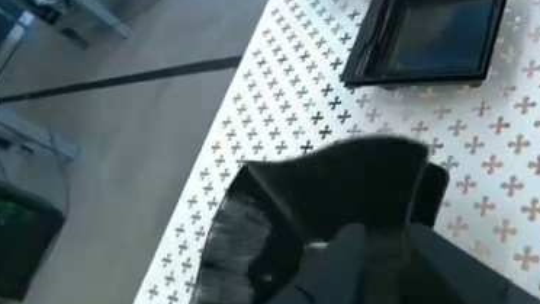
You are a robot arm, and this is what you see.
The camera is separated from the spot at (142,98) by 2.7 m.
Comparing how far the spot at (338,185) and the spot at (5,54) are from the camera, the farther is the spot at (5,54).
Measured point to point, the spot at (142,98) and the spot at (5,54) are 2.2 m apart.
